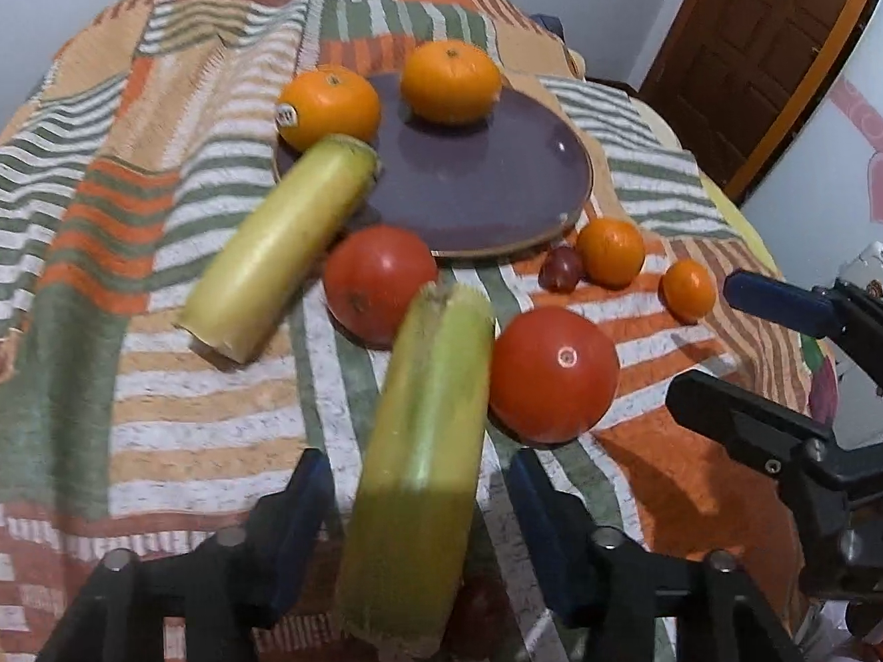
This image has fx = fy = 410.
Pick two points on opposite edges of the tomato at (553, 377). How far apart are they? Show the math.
Actual span ~ 4.8 cm
Endpoints: (546, 444), (562, 307)
Span in the image = sqrt((562 - 546)**2 + (444 - 307)**2) = 138 px
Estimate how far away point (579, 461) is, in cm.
14.1
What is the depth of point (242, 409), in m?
0.142
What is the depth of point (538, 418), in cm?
13.1
